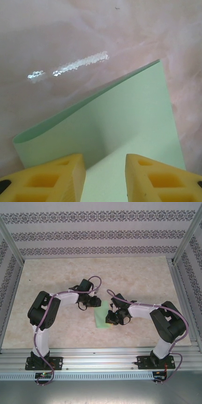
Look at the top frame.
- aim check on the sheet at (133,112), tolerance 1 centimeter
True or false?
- false
